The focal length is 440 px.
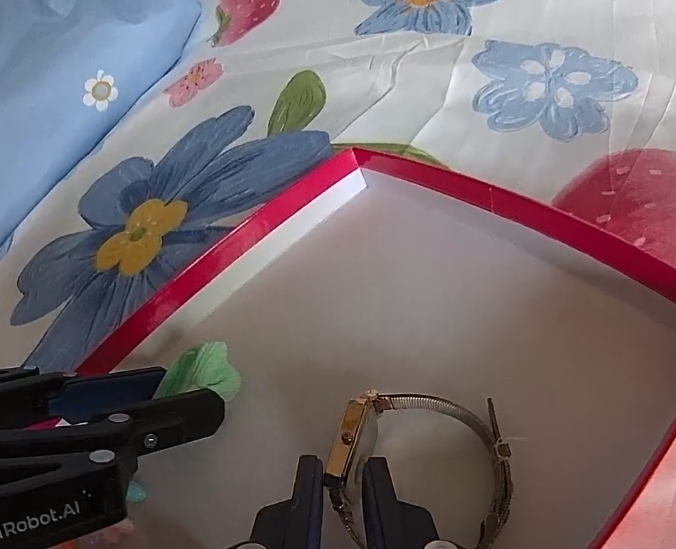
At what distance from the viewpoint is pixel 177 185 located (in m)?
0.328

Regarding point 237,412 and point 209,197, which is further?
point 209,197

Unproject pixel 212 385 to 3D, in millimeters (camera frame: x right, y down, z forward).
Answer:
(-53, 45, 172)

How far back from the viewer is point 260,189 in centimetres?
27.7

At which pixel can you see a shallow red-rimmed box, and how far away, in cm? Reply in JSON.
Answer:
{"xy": [584, 401], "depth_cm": 12.7}

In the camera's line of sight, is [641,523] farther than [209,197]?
No

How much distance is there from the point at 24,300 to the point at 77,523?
31.6cm

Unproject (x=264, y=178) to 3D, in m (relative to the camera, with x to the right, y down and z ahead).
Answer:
(-0.049, -0.065, 0.286)

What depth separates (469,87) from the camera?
0.914ft

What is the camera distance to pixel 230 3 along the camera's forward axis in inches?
18.73

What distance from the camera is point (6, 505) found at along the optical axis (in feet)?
0.216

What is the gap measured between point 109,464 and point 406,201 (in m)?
0.192

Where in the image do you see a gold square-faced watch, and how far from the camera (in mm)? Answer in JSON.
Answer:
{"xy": [360, 444], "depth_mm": 130}

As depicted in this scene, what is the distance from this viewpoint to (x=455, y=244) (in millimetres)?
200

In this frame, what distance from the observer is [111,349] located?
20.5 centimetres

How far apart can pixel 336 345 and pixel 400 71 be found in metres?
0.229

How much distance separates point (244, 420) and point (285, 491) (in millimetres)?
38

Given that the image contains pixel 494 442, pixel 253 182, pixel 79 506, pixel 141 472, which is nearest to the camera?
pixel 79 506

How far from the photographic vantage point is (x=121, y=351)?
0.208 m
